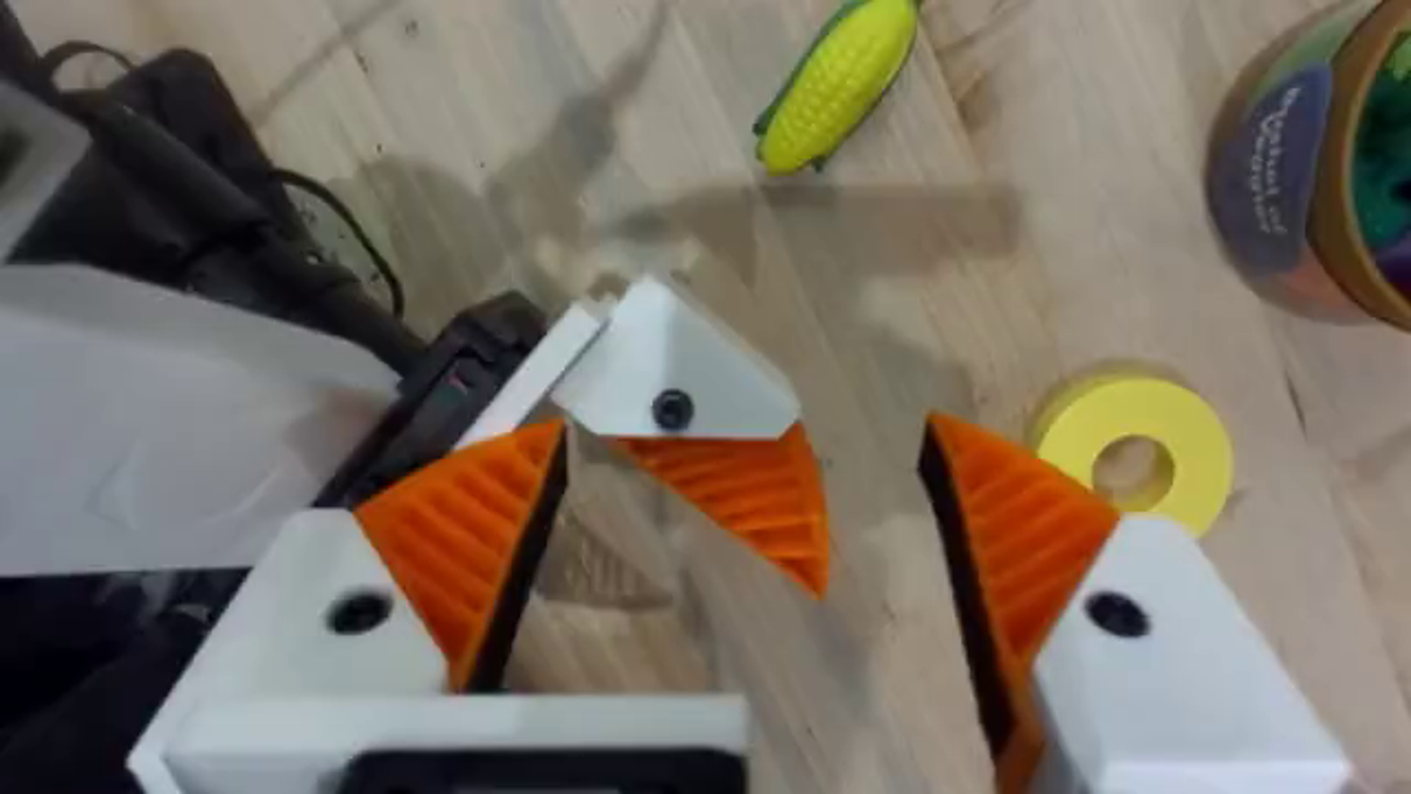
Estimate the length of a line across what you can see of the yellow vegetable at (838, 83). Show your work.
True size ~ 3.6 cm
Endpoints: (801, 57), (873, 108)
Size in pixels = sqrt((873 - 801)**2 + (108 - 57)**2) = 88 px
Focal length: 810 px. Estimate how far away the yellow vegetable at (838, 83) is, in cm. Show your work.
Depth = focal length * true size / size in pixels = 810 * 3.6 / 88 = 33.1 cm
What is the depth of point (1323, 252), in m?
0.282
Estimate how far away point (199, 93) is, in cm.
35.7
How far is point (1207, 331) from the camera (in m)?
0.364
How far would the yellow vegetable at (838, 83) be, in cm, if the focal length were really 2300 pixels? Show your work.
Depth = focal length * true size / size in pixels = 2300 * 3.6 / 88 = 94.1 cm
